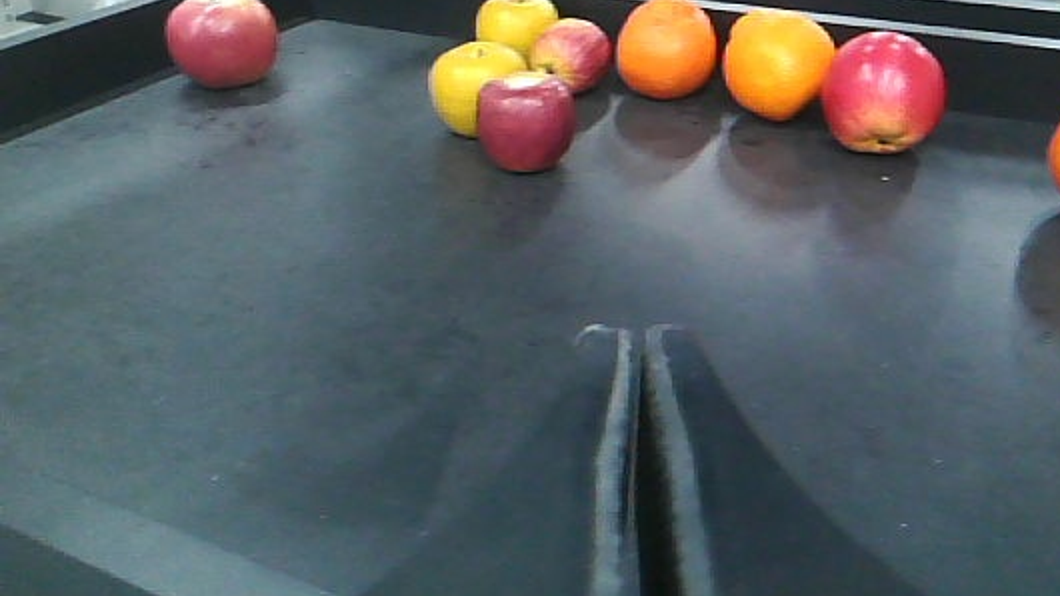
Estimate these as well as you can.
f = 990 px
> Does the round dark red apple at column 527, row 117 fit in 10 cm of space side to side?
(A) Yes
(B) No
A
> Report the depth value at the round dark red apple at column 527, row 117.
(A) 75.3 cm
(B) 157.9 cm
A
